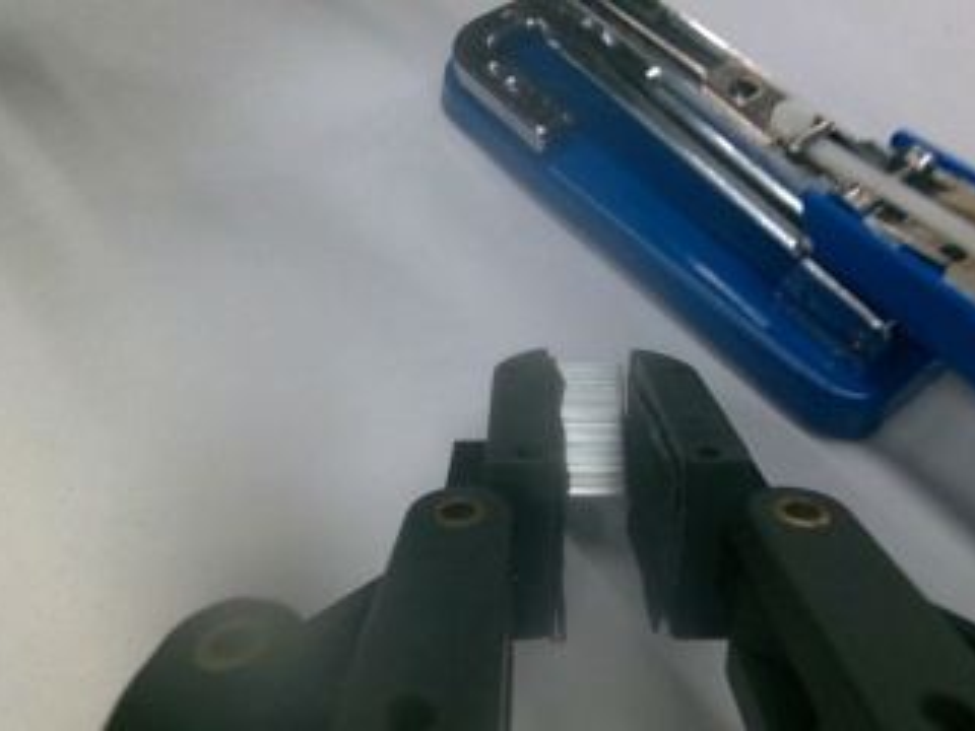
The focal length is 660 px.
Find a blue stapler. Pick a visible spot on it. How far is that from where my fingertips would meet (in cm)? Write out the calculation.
Where the fingertips would meet: at (581, 403), depth ≈ 11.2 cm
Blue stapler: at (860, 266), depth ≈ 10.6 cm
Forward = object depth - fingertip depth = 10.6 - 11.2 = -0.6 cm
Right of the fingertips ≈ 4.4 cm
Down from the fingertips ≈ -2.2 cm
Total distance = sqrt(forward^2 + right^2 + down^2) = sqrt((-0.6)^2 + 4.4^2 + (-2.2)^2) = 5.0 cm
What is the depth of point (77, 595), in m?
0.11
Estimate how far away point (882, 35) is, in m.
0.18
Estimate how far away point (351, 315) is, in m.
0.14
